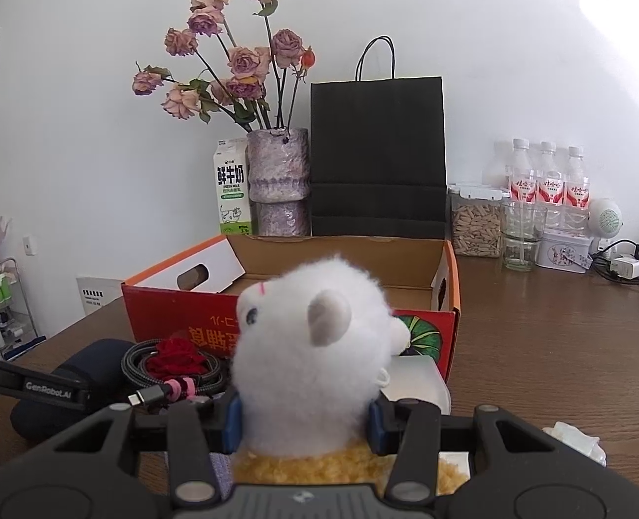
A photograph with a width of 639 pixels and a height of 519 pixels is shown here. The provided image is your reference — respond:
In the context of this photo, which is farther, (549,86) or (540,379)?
(549,86)

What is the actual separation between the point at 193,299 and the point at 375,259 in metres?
0.27

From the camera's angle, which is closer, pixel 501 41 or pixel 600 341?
pixel 600 341

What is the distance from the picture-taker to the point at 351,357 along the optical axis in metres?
0.10

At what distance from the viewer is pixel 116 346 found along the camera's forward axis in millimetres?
310

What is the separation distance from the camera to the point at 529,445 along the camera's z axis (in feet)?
0.22

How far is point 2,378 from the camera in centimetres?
14.6

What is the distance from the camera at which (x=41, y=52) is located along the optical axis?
973 mm

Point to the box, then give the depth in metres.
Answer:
(166, 309), 0.333 metres

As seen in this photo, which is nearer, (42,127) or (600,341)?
(600,341)

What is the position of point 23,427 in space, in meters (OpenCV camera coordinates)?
(-0.240, 0.129, 0.201)

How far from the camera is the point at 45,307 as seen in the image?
134.4 cm

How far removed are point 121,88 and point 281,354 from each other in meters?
1.14

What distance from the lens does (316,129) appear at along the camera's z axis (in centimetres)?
67.7

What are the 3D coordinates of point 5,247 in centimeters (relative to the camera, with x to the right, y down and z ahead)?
(-158.6, -11.3, 135.8)

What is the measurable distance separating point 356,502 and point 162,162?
1.03 metres

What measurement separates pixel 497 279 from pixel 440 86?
13.52 inches

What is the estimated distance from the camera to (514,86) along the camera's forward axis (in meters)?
0.62

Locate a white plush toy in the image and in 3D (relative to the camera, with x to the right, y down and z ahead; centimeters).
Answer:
(314, 336), at (-0.1, 2.1, 10.0)
